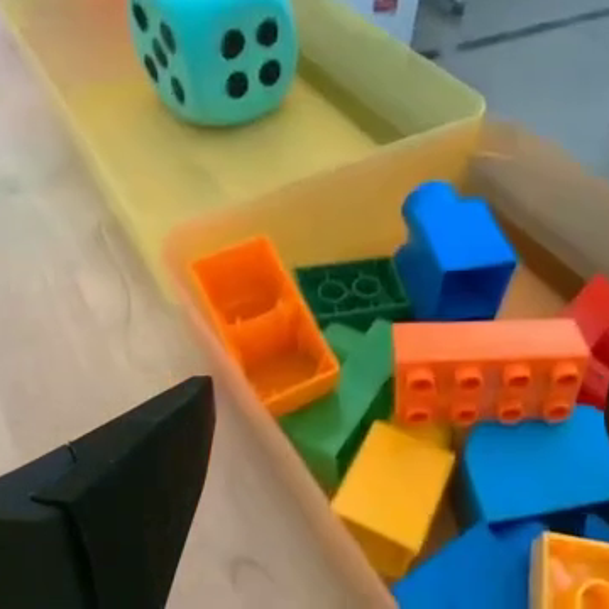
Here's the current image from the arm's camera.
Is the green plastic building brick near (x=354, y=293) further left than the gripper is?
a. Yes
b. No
a. Yes
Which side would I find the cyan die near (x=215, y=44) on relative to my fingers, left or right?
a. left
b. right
a. left
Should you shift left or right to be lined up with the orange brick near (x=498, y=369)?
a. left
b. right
b. right
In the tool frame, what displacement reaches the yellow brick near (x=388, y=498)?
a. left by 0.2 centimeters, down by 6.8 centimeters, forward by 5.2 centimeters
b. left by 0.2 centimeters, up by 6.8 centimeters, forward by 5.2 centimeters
a. left by 0.2 centimeters, down by 6.8 centimeters, forward by 5.2 centimeters
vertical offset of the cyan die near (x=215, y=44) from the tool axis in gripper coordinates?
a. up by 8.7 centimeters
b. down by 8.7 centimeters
a. up by 8.7 centimeters
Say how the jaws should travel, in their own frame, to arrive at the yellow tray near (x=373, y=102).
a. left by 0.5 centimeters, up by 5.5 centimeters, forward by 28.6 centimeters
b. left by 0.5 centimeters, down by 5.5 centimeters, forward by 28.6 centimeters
a. left by 0.5 centimeters, up by 5.5 centimeters, forward by 28.6 centimeters
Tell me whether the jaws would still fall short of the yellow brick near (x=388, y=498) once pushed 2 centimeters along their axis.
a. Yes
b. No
a. Yes
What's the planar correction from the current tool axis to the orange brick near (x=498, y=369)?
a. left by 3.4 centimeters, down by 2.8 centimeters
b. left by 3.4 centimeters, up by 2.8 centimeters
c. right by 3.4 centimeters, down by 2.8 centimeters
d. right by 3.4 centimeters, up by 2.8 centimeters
c. right by 3.4 centimeters, down by 2.8 centimeters
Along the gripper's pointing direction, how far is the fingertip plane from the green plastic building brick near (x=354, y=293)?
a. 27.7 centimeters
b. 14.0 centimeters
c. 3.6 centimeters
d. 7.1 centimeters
b. 14.0 centimeters
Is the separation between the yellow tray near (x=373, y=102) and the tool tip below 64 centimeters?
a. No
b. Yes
b. Yes
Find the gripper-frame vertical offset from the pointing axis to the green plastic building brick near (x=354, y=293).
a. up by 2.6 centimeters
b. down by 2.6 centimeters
b. down by 2.6 centimeters
